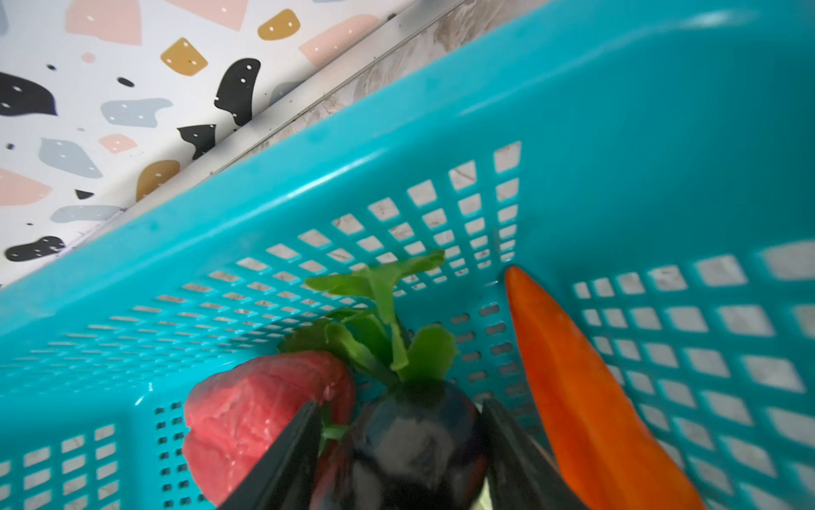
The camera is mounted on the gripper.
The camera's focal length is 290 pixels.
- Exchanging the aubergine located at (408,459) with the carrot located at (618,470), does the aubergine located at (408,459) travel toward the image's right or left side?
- right
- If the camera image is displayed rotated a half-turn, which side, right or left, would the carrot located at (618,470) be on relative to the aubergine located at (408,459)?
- left
